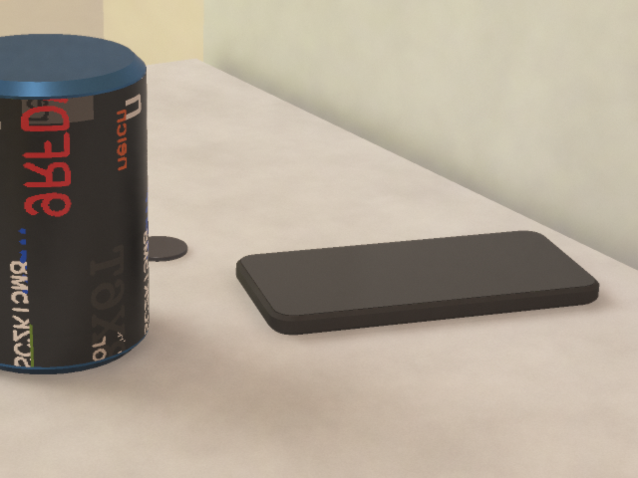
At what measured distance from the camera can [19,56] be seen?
570 mm

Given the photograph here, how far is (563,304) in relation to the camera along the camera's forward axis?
648 millimetres

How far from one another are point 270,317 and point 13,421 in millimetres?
117

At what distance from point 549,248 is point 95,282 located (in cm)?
21.5

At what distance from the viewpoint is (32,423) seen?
545mm

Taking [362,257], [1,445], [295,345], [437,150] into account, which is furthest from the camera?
[437,150]

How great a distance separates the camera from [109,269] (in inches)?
22.51

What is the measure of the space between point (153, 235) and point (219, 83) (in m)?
0.249

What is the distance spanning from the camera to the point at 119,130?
1.829 ft

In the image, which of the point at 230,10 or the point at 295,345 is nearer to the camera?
the point at 295,345

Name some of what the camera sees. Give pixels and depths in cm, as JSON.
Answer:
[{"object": "phone", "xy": [412, 282], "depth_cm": 64.9}]

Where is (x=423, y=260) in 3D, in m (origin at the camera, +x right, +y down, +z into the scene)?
(0.044, 0.009, 0.671)

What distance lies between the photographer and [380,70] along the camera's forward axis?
848 mm

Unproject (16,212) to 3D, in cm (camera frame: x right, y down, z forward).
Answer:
(-10.5, -0.9, 55.3)

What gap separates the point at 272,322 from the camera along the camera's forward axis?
0.618 metres

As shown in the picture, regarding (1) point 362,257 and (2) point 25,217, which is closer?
(2) point 25,217

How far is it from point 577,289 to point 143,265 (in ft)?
0.591

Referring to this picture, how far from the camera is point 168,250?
2.264ft
